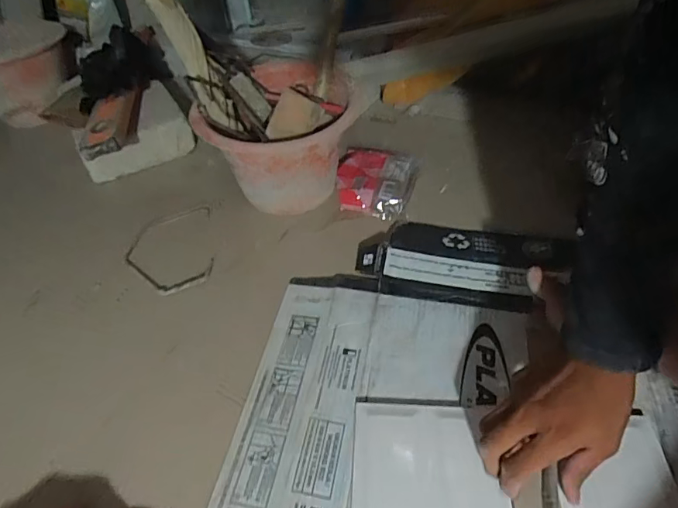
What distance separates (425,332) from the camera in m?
0.585

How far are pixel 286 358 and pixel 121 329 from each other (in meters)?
0.219

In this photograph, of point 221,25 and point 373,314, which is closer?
point 373,314

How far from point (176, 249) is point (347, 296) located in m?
0.263

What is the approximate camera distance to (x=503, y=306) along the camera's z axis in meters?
0.603

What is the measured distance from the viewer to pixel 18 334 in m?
0.576

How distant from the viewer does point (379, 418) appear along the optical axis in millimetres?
497

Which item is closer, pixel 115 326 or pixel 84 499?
pixel 84 499

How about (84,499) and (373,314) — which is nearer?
(84,499)

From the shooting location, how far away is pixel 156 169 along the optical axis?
0.811m

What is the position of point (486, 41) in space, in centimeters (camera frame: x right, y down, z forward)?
(25.8, -37.1, 81.8)

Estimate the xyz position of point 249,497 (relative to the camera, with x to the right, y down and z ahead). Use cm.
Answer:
(-8.7, 23.8, 45.3)

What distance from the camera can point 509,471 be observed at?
0.399 metres

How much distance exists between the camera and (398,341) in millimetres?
573

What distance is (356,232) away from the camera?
71.6 cm

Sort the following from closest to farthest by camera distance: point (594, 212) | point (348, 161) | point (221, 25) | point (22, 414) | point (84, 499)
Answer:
point (594, 212)
point (84, 499)
point (22, 414)
point (348, 161)
point (221, 25)

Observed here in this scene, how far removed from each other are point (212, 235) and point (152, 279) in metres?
0.107

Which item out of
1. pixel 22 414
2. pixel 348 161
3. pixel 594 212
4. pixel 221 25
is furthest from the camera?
pixel 221 25

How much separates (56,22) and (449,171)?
0.856 metres

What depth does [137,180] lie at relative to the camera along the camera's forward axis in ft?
2.665

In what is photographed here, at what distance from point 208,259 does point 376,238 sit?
0.251 meters

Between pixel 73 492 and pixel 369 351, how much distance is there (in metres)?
0.339

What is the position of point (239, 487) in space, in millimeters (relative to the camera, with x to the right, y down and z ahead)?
(-99, 232, 460)
